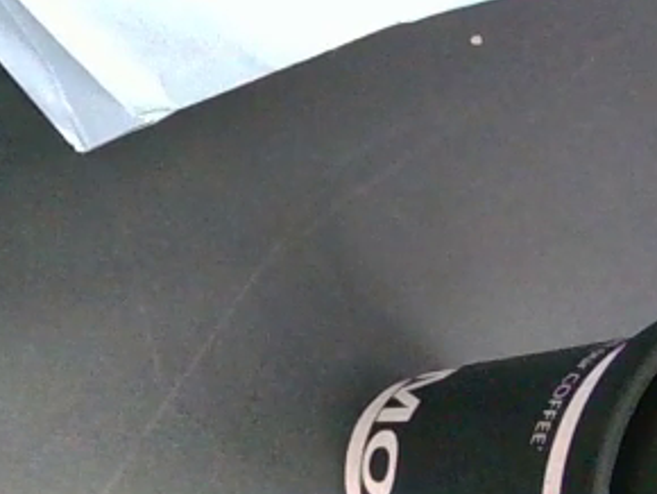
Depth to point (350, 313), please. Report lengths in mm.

277mm.

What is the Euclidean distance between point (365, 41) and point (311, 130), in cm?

3.6cm.

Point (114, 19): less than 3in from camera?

No.

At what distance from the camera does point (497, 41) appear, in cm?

32.2cm.

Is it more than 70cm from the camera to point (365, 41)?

No.

